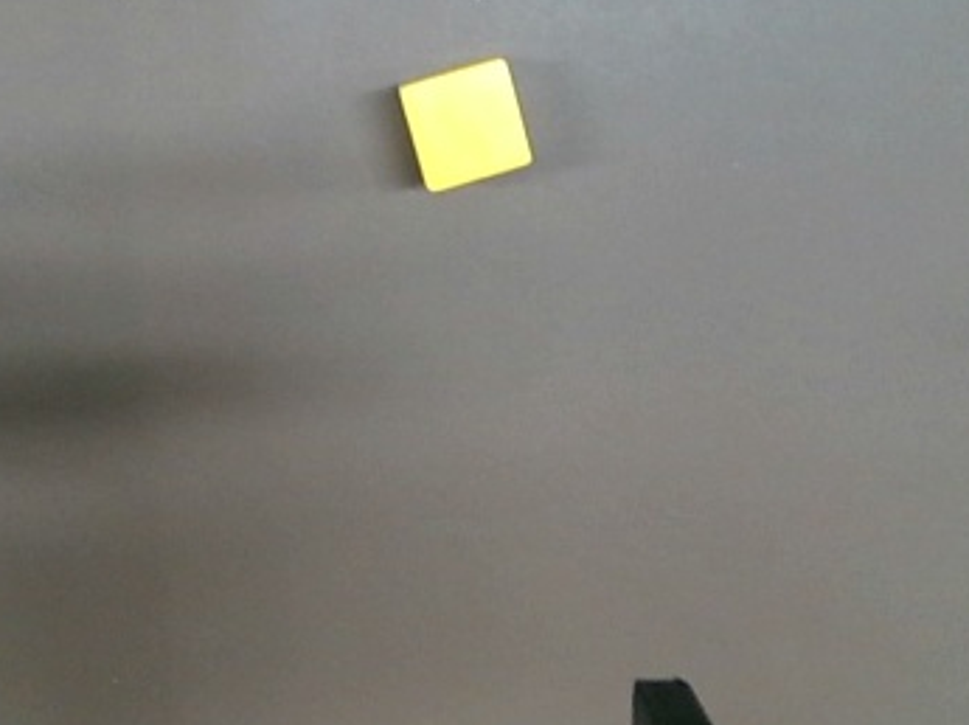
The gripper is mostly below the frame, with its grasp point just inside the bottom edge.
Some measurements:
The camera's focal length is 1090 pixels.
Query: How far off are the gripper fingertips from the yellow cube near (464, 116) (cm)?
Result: 36.8cm
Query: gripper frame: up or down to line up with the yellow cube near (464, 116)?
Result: up
